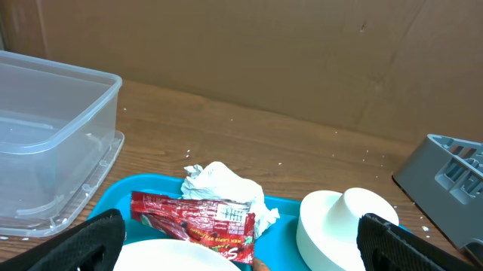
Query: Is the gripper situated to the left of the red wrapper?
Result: No.
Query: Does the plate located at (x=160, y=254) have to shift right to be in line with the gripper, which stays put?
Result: Yes.
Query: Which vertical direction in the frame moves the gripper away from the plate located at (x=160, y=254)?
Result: Up.
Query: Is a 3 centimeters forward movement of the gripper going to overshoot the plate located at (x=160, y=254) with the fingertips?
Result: No.
